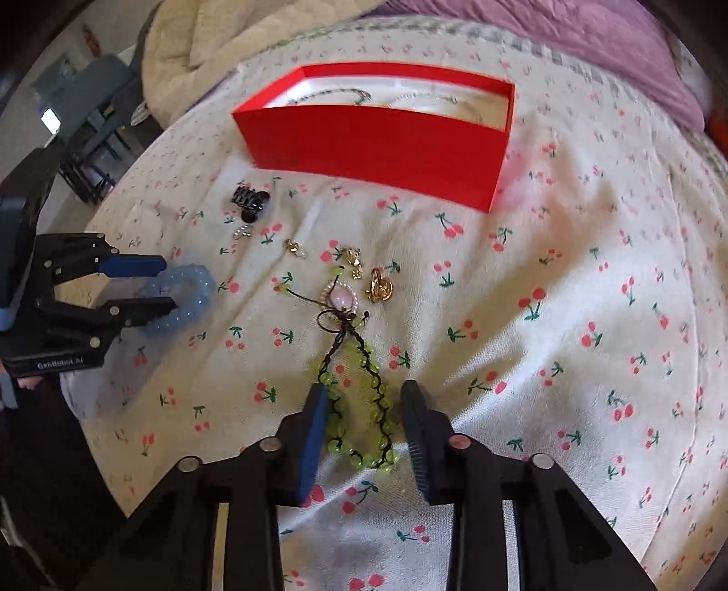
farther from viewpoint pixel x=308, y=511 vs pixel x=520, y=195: pixel x=520, y=195
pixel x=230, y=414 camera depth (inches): 4.7
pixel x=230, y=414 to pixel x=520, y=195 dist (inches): 8.1
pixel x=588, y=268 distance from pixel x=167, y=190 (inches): 13.4
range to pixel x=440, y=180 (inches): 5.4
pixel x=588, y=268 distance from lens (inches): 4.1
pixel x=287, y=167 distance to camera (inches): 7.0
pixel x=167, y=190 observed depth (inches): 8.2
